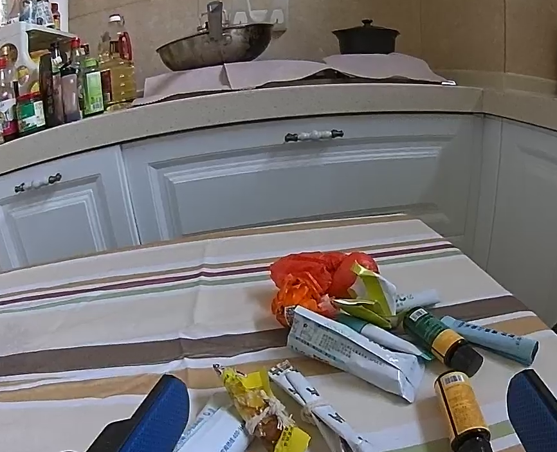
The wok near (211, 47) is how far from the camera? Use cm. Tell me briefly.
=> Close to 87.2 centimetres.
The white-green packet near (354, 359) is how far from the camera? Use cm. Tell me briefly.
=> Close to 24.5 centimetres.
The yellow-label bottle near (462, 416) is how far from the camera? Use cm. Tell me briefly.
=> Close to 18.1 centimetres.
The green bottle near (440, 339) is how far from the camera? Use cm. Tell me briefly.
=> Close to 25.1 centimetres.
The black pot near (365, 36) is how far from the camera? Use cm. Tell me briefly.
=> Close to 97.6 centimetres.
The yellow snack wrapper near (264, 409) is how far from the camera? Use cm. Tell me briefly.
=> Close to 20.8 centimetres.
